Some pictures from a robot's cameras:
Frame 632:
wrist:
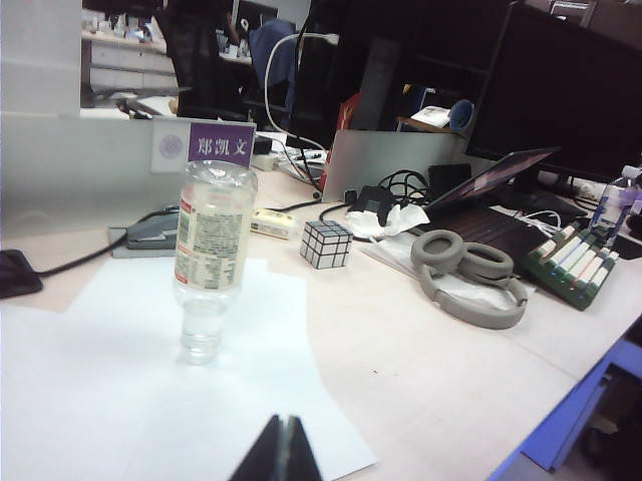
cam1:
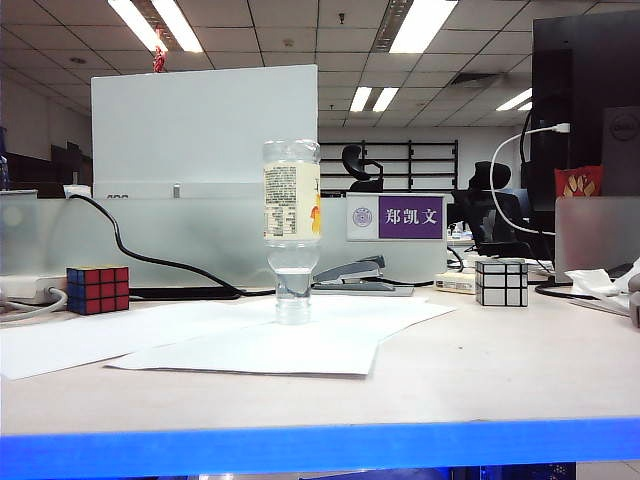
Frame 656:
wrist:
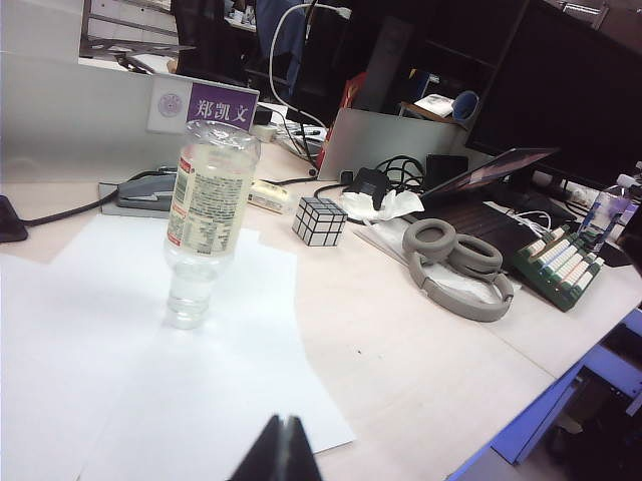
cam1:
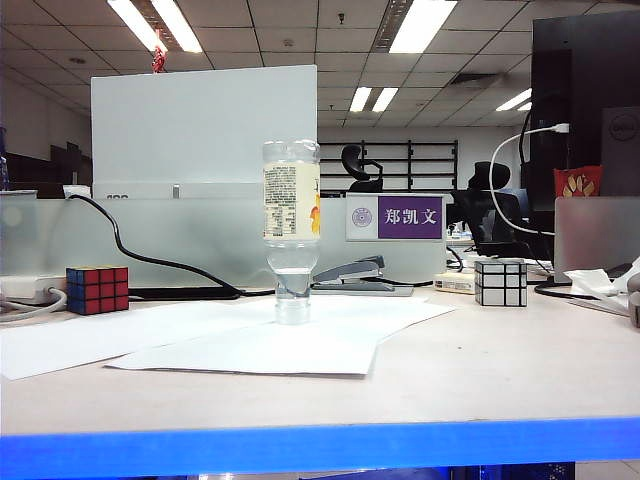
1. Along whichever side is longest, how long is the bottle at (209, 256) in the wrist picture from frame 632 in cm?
Roughly 20.5 centimeters at its longest.
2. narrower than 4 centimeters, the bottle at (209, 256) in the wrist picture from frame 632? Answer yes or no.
No
